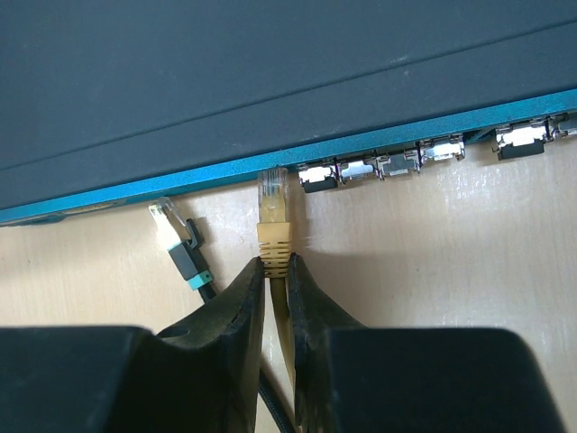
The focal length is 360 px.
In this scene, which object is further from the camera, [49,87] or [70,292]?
[70,292]

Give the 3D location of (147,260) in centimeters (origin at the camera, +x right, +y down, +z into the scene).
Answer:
(-7.1, 2.1, 17.8)

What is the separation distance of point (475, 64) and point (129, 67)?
0.111 m

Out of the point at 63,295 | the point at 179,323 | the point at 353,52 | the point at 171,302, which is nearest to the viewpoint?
the point at 179,323

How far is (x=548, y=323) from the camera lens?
12.9 centimetres

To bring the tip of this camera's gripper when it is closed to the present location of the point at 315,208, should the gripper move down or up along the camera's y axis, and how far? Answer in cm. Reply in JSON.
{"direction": "up", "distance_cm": 2.4}

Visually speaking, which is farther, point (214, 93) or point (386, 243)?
point (386, 243)

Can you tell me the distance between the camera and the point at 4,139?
14.2 cm

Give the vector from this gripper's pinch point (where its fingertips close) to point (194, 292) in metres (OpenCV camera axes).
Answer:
(-0.041, 0.016, 0.022)

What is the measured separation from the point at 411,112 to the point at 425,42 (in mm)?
19

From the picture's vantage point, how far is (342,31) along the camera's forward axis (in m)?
0.103

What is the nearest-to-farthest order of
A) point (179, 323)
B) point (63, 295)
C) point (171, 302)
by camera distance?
point (179, 323) < point (171, 302) < point (63, 295)

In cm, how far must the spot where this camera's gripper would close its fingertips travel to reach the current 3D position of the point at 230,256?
2.7

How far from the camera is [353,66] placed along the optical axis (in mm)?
103

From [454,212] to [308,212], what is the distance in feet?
0.189

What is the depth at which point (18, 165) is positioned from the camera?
0.141 metres

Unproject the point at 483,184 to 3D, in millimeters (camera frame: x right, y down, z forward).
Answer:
(73, -13, 133)

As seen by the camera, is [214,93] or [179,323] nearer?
[179,323]

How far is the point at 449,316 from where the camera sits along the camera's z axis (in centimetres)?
13.8

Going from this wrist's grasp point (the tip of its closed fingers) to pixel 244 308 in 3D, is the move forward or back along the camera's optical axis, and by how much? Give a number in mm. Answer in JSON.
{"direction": "back", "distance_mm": 58}

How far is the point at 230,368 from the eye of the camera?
0.206 ft

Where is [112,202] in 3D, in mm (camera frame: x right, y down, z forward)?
(-69, -6, 138)

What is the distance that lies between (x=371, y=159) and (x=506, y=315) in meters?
0.078

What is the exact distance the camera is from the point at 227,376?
0.197 feet

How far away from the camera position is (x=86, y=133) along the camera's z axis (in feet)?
0.428

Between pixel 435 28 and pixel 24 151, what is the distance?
0.501ft

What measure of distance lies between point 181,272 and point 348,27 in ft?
0.381
